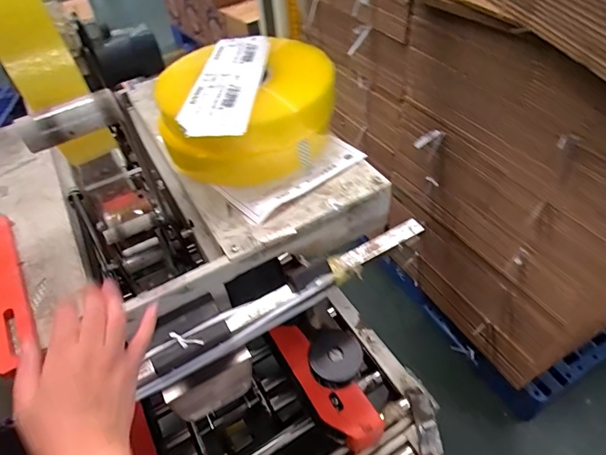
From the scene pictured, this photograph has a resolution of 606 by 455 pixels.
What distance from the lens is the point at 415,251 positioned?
1396 millimetres

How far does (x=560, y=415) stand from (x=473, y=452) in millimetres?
286

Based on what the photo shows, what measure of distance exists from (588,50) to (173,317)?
66.3cm

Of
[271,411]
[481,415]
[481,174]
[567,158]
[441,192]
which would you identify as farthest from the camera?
[481,415]

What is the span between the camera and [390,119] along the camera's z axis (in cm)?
124.9

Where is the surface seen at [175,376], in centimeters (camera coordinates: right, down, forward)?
(-15.1, 17.7, 50.5)

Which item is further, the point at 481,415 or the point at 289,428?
the point at 481,415

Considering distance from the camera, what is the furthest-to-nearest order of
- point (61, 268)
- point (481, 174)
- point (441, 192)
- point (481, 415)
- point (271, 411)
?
1. point (481, 415)
2. point (441, 192)
3. point (481, 174)
4. point (271, 411)
5. point (61, 268)

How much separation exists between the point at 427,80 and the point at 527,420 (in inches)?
41.39

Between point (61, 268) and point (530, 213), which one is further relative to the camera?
point (530, 213)

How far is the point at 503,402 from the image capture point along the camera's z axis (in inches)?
52.38

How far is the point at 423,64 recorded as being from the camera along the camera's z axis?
3.483ft

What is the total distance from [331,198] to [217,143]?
0.172 meters

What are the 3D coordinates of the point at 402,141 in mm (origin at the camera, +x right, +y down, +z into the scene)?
(289, -250, 1236)

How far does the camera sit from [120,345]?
0.401 m

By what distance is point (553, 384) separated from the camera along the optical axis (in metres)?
1.234

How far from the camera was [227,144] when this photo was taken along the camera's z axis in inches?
22.48

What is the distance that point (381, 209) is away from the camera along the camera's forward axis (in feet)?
2.092

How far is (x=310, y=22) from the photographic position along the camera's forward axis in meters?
1.458

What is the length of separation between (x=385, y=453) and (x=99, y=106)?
0.762 m

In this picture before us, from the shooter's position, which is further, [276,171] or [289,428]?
[289,428]

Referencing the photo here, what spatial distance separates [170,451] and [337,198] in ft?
2.029

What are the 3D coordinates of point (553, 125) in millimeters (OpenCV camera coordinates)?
(474, -193, 804)
